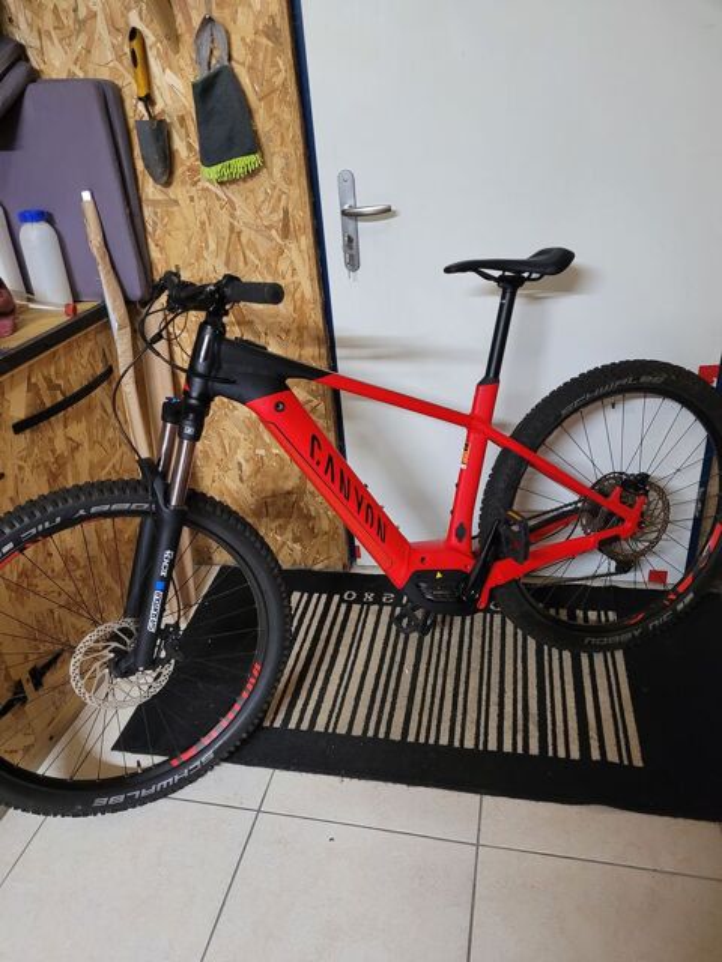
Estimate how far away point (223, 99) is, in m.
1.619
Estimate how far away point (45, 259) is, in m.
1.750
